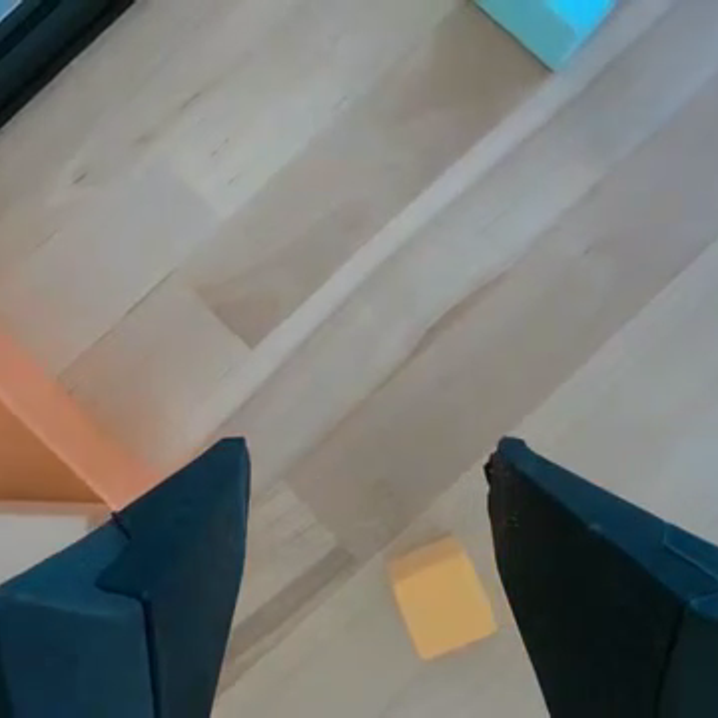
is the small orange cube thinner than 20 mm across no
